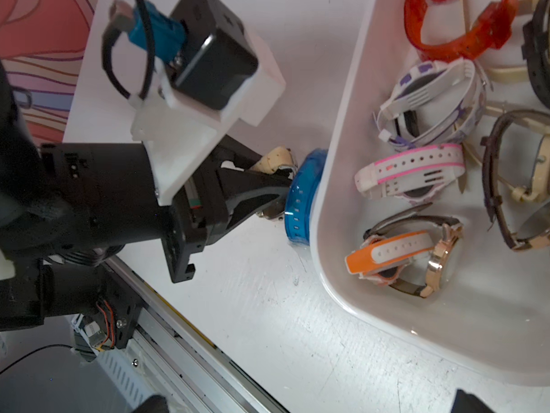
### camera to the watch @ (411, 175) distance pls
0.200 m.

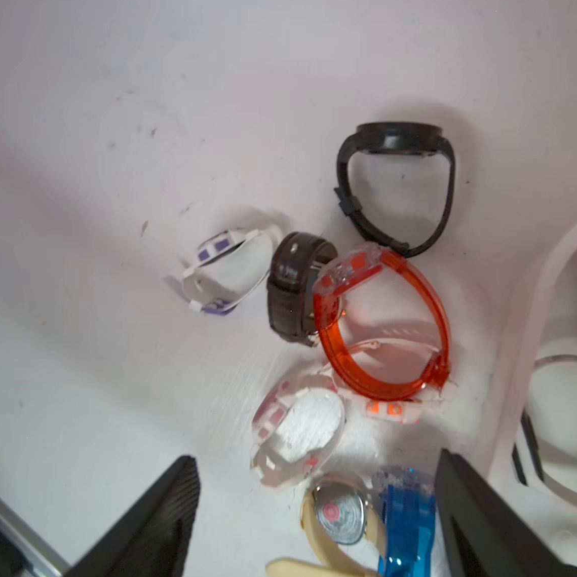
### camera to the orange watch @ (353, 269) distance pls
0.167 m.

